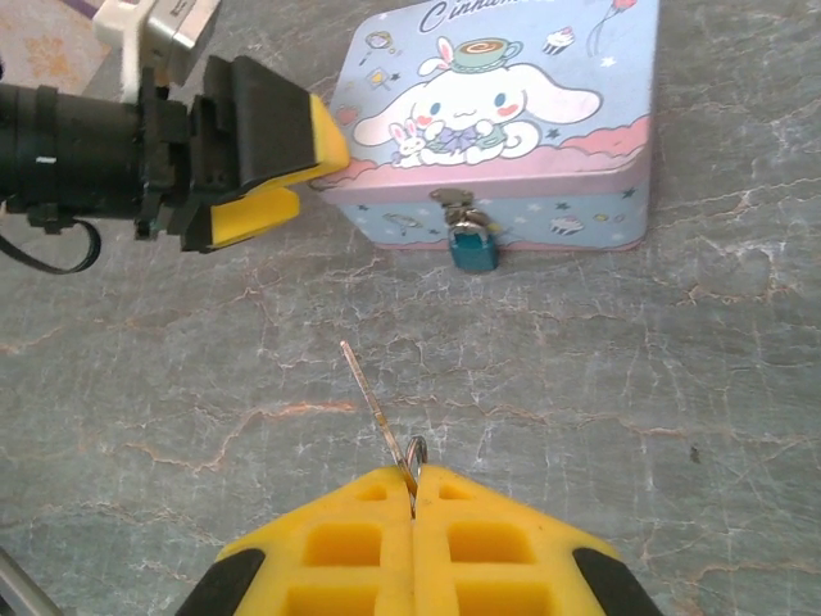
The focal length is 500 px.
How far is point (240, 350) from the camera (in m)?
0.35
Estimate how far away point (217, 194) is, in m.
0.22
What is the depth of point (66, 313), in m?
0.46
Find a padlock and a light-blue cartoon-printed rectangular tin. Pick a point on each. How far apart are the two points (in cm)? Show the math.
Padlock: pixel (475, 249), depth ≈ 27.6 cm
Light-blue cartoon-printed rectangular tin: pixel (511, 102), depth ≈ 23.9 cm
Gap across the image ≈ 6.8 cm
Depth gap = 27.6 - 23.9 = 3.7 cm
Total distance = sqrt(gap across the image^2 + depth gap^2) = sqrt(6.8^2 + 3.7^2) = 7.7 cm
